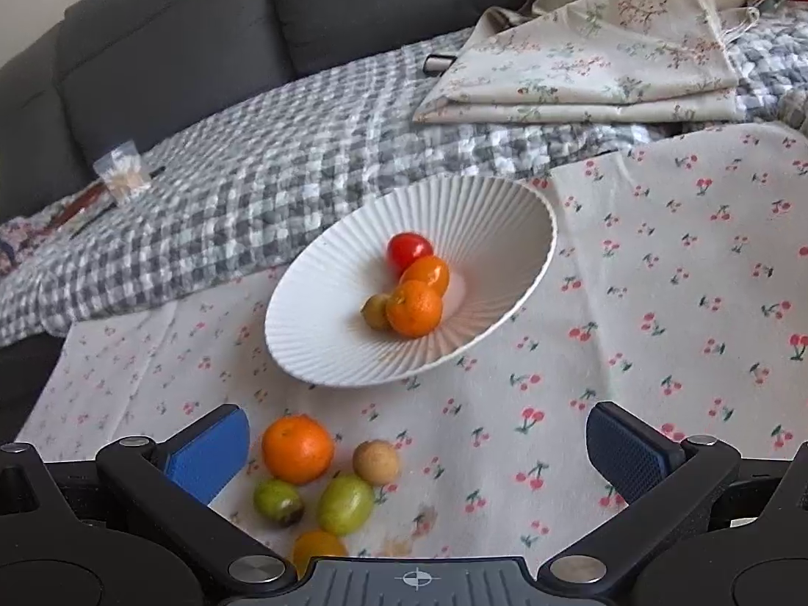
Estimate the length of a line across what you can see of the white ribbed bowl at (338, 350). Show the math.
Physical size ≈ 21.8 cm
Opposite edges: (278, 365), (543, 195)
Apparent size = √((543 − 278)² + (365 − 195)²) = 315 px
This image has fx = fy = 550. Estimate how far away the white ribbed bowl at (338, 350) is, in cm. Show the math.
Distance = focal length × physical size ÷ apparent size = 550 × 21.8 ÷ 315 = 38.1 cm
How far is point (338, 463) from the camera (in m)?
0.321
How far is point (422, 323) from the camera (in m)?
0.355
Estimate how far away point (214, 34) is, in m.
0.956
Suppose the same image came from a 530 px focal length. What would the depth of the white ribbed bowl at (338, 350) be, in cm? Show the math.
Distance = focal length × physical size ÷ apparent size = 530 × 21.8 ÷ 315 = 36.7 cm
